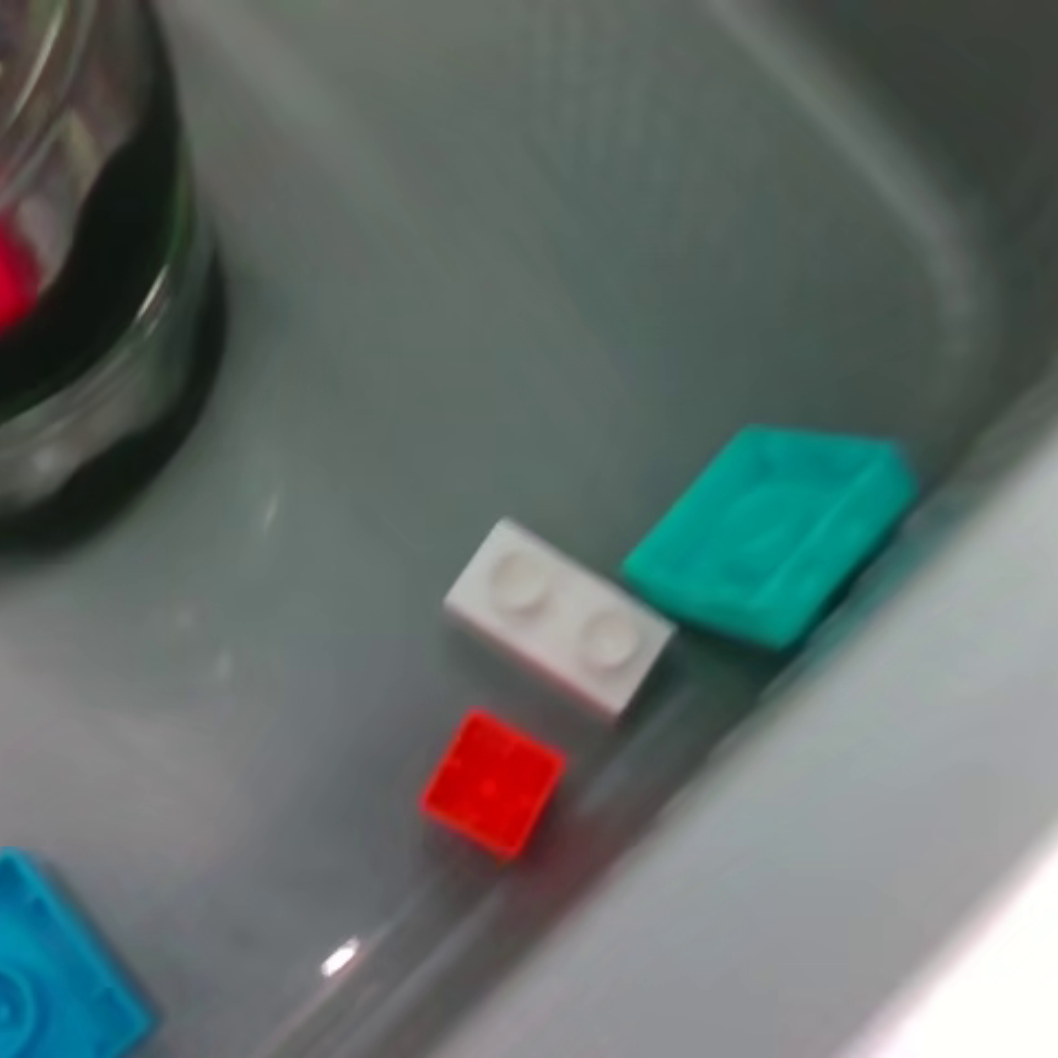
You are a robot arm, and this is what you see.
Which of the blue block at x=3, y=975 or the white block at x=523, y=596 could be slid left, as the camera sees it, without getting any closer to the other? the blue block
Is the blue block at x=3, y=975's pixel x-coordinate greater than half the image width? no
